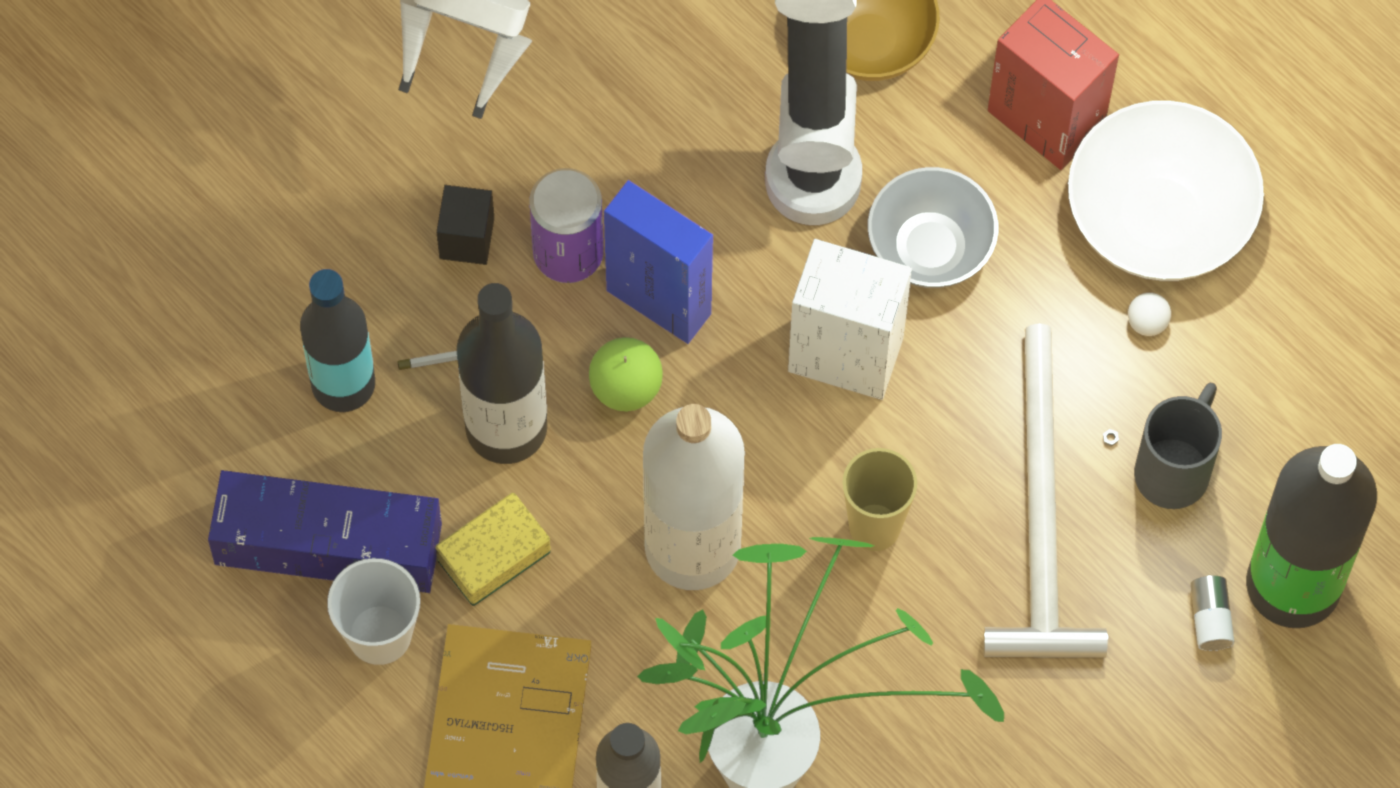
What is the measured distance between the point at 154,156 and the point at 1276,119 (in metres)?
1.061

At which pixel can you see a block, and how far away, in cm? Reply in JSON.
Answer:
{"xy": [465, 224], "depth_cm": 437.2}

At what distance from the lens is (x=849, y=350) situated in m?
4.295

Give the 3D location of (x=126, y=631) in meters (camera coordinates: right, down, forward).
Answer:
(-0.520, 0.215, 4.292)

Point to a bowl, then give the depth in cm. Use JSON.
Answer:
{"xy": [889, 37], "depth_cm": 451.3}

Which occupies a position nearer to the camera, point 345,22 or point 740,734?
point 740,734

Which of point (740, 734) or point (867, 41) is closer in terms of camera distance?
point (740, 734)

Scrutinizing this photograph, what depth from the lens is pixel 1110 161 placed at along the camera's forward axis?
4.449 metres

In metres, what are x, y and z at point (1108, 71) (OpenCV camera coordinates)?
(0.375, -0.296, 4.351)

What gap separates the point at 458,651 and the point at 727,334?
398mm

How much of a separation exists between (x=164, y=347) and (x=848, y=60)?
2.305 feet

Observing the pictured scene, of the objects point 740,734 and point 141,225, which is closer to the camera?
point 740,734

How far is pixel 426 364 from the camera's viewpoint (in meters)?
4.385

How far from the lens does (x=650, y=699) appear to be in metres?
4.271

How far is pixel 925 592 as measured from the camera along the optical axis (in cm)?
431.0

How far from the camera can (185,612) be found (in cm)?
429.9

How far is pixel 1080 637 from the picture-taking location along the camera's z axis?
167.97 inches

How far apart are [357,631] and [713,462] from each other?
0.418 metres

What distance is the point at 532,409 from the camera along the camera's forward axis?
4258 millimetres
